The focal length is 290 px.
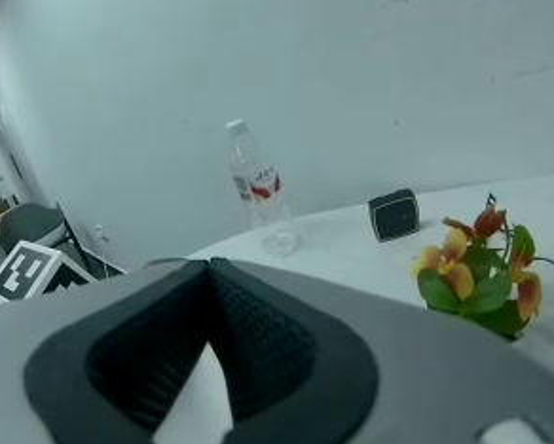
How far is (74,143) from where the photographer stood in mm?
1195

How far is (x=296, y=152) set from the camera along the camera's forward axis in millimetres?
584

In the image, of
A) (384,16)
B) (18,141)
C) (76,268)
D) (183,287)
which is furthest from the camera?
(18,141)

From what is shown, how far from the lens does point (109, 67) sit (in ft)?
2.36

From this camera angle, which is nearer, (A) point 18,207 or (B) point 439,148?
(B) point 439,148

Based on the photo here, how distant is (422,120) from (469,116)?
0.07 m

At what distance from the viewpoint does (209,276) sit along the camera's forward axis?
11.1 cm

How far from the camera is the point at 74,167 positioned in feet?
4.46

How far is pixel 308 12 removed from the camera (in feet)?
1.29

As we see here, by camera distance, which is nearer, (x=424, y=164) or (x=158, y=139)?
(x=424, y=164)

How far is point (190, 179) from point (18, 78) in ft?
5.71

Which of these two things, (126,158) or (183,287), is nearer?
(183,287)

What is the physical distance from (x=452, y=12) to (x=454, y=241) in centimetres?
32.2

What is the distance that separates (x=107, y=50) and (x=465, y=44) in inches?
36.52

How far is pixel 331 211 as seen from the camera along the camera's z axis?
1.822 feet

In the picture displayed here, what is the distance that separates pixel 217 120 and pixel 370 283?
0.47 metres

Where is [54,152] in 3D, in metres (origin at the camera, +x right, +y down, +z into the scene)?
(-1.433, -0.358, 1.476)

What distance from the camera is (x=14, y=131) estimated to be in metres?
1.95

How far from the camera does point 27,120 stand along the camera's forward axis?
1.55 meters

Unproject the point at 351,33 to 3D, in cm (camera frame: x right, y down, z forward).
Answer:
(13.4, -28.3, 39.0)

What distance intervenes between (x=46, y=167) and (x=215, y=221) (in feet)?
6.14

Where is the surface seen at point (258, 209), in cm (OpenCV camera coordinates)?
(-2.7, -1.8, 44.5)

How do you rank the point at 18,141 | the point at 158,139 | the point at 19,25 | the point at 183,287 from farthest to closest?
the point at 18,141 > the point at 19,25 > the point at 158,139 > the point at 183,287
